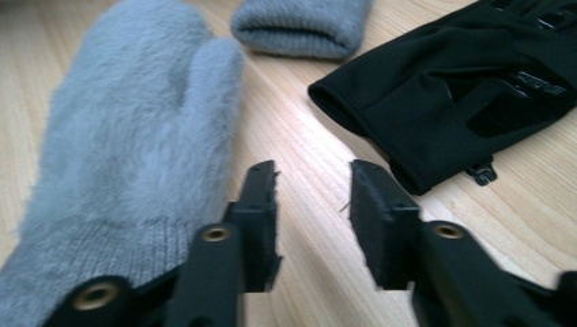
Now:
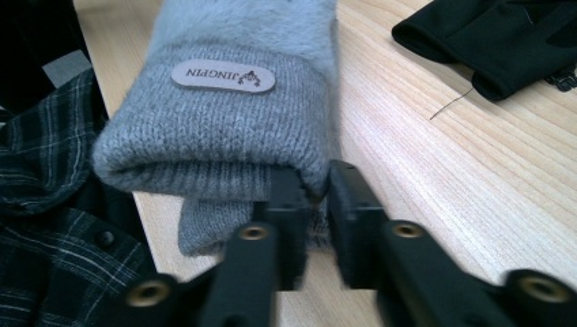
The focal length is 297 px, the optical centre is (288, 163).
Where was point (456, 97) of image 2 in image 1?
hidden
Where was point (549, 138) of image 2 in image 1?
hidden
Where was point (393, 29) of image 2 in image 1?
[309, 88]
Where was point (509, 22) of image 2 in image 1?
[431, 98]
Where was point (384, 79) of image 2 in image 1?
[293, 151]
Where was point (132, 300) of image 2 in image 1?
on the gripper
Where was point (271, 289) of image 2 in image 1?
on the gripper
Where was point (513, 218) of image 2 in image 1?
out of view
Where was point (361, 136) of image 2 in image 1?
hidden
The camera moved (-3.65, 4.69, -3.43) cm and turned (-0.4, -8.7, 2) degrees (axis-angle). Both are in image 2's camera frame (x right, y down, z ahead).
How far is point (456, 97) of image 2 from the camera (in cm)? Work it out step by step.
In image 1: hidden, so can't triangulate
Depth by eye ~ 17.8 cm
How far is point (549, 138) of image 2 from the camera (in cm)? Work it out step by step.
In image 1: hidden, so can't triangulate
Depth by eye ~ 15.4 cm
